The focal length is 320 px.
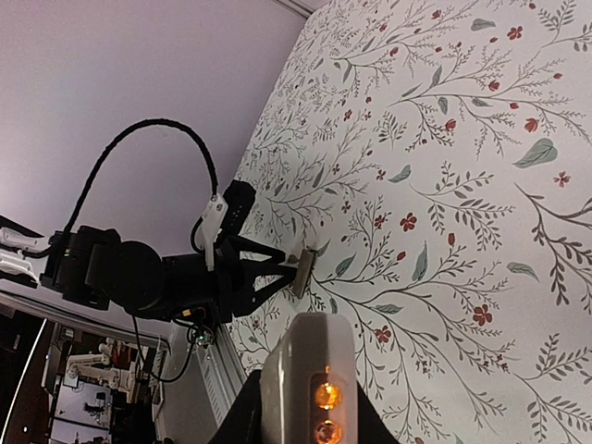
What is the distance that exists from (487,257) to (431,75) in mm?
197

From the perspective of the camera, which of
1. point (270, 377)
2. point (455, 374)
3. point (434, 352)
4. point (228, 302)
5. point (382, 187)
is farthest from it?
point (228, 302)

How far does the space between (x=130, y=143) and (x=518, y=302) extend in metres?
0.781

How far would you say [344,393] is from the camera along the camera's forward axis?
0.063m

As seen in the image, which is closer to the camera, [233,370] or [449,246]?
[449,246]

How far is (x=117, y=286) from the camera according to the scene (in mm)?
229

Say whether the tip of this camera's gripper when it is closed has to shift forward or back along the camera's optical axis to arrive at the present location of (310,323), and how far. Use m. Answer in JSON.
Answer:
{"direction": "back", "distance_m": 0.024}

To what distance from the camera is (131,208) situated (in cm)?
71.3

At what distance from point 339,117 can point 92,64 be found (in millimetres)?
614

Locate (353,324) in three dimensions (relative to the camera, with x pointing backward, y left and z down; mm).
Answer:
(-274, -51, 94)

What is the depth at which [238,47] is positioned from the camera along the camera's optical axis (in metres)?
0.716

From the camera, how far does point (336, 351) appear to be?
0.216 feet

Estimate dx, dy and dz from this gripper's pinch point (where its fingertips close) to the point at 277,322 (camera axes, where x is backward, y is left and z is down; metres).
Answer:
(-0.290, 0.026, 0.075)

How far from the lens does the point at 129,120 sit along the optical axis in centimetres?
65.7

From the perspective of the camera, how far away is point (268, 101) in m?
0.724

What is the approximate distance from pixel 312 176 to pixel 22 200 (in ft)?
2.366

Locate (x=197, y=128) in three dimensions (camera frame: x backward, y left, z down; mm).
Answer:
(-732, 247, -229)

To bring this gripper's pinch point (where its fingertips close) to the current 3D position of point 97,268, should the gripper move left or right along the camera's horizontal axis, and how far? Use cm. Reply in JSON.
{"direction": "left", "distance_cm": 16.8}

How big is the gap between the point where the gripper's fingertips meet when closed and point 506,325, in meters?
0.143

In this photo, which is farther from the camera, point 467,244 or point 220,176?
point 220,176

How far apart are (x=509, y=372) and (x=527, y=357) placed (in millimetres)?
15

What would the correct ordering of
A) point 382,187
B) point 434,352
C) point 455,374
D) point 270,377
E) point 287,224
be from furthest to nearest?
1. point 287,224
2. point 382,187
3. point 434,352
4. point 455,374
5. point 270,377

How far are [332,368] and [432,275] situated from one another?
7.17 inches

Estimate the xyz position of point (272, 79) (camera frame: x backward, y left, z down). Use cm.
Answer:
(-77.3, 6.6, -37.2)

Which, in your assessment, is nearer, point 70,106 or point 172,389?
point 70,106

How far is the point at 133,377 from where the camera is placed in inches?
46.27

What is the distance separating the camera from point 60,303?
26.46 inches
